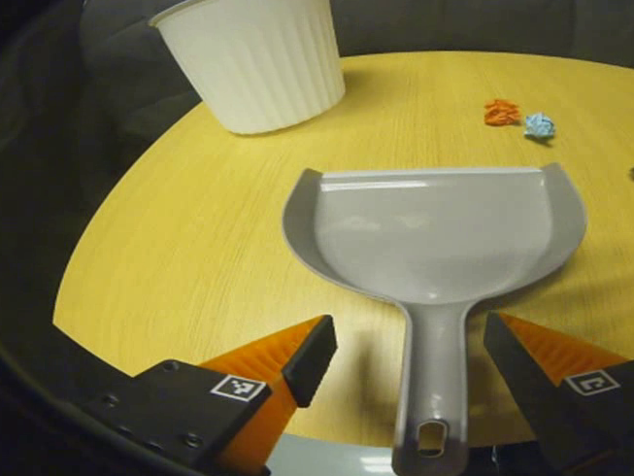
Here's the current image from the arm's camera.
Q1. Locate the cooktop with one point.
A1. I can't find the cooktop in this picture.

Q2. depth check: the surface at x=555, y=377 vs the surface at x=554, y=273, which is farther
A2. the surface at x=554, y=273

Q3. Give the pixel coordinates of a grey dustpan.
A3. x=435, y=233

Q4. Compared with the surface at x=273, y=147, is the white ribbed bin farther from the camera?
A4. no

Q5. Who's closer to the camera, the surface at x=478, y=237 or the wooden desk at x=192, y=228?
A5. the surface at x=478, y=237

